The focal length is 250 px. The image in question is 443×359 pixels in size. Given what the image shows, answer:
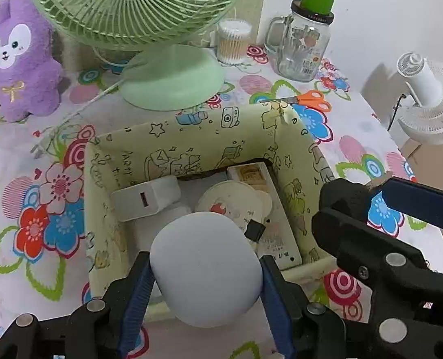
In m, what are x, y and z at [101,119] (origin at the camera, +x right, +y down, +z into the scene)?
(-0.176, -0.092, 0.333)

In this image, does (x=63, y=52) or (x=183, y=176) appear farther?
(x=63, y=52)

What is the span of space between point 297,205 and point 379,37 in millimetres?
652

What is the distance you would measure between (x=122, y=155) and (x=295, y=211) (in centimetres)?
17.9

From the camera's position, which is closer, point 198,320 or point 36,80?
point 198,320

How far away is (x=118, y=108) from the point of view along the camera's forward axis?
0.35 m

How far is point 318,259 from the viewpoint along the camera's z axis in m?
0.21

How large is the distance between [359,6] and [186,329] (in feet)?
2.36

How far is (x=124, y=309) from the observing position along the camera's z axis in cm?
7.1

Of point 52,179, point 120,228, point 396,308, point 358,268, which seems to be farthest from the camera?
point 52,179

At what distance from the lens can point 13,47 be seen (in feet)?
0.76

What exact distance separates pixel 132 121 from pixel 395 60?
0.84 m

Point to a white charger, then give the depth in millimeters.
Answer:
(146, 198), 202 millimeters

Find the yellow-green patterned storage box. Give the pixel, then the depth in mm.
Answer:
(135, 141), 208 mm

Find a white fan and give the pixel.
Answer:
[436, 101]

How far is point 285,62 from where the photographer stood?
0.39 metres

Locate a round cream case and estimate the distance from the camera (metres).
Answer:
(232, 198), 0.245 metres

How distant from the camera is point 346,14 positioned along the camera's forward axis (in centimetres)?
45.2

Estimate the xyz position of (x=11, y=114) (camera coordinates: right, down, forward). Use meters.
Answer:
(-0.350, -0.118, 0.300)

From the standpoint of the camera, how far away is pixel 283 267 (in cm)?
22.2

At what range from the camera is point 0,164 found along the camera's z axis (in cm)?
27.8
